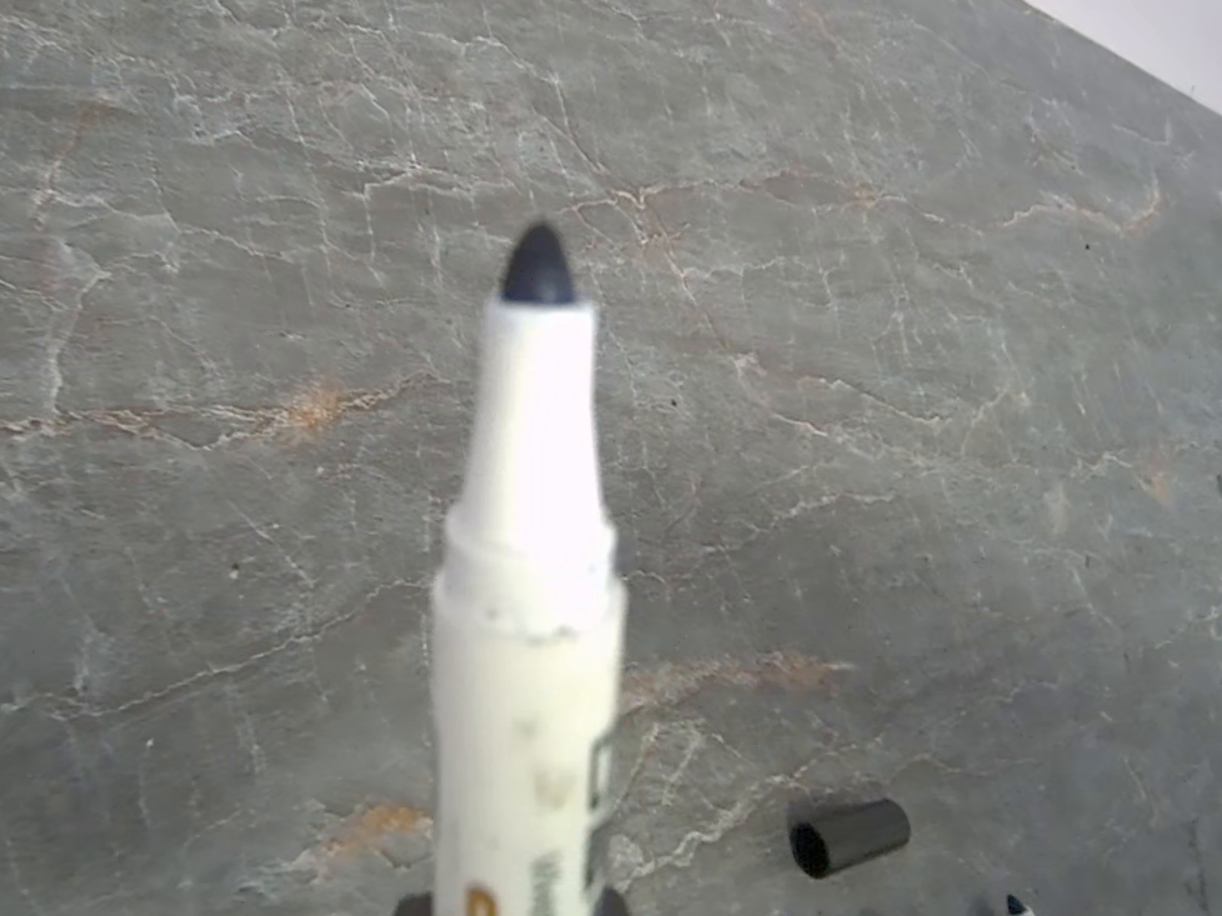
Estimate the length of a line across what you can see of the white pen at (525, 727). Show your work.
True span ≈ 1.2 cm
Edges: (435, 727), (610, 727)
Apparent span = 610 − 435 = 175 px
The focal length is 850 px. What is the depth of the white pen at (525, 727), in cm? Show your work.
Depth = focal length × true span ÷ apparent span = 850 × 1.2 ÷ 175 = 5.8 cm
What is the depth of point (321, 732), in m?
0.20
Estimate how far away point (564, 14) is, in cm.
32.8
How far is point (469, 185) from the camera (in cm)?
27.8
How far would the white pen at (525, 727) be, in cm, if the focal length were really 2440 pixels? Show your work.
Depth = focal length × true span ÷ apparent span = 2440 × 1.2 ÷ 175 = 16.7 cm
